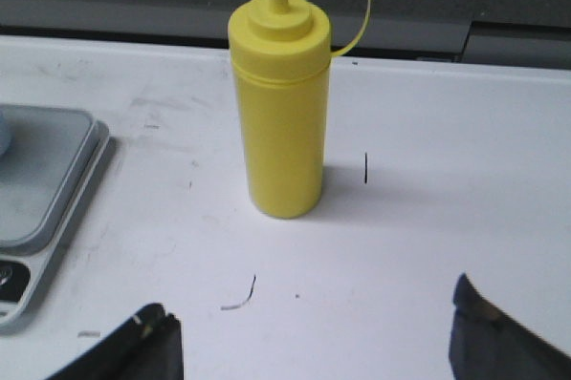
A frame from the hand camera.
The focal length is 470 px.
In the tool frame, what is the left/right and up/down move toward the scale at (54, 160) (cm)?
20.3 cm left, 2.9 cm down.

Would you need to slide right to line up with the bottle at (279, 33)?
No.

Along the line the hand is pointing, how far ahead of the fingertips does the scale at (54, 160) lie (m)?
0.267 m.

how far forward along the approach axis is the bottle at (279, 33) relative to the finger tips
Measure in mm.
182 mm.

